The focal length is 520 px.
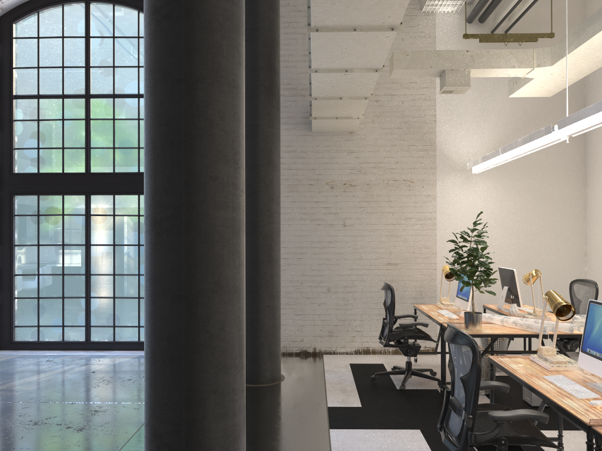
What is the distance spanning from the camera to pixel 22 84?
7.46 metres

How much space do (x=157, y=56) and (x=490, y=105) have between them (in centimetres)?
554

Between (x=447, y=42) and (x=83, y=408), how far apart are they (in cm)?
617

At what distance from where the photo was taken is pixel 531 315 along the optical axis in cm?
534

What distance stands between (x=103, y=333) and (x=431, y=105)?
554 centimetres

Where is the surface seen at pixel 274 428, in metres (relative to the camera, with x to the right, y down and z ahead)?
(-0.22, 1.62, 4.34)

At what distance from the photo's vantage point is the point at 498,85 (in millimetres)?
6982

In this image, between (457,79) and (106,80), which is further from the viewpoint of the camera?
(106,80)

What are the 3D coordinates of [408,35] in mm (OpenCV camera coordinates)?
(1451, -2667, 7012)

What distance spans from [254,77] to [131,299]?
3.70m

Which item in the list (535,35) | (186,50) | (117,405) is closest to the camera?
(186,50)

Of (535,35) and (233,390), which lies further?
(535,35)

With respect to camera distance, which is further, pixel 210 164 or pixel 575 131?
pixel 575 131

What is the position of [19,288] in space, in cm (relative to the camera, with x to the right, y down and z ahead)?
(-402, 78, 744)

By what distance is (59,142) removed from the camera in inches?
293

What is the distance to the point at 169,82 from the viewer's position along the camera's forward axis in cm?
254

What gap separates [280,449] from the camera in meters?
3.91

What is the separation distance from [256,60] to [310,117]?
95 cm

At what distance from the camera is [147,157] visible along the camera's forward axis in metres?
2.63

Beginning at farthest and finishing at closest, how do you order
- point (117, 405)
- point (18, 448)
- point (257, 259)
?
1. point (257, 259)
2. point (117, 405)
3. point (18, 448)

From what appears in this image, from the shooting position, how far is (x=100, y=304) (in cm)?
741

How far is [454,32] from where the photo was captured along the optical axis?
7.00 meters

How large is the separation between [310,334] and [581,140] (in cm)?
445
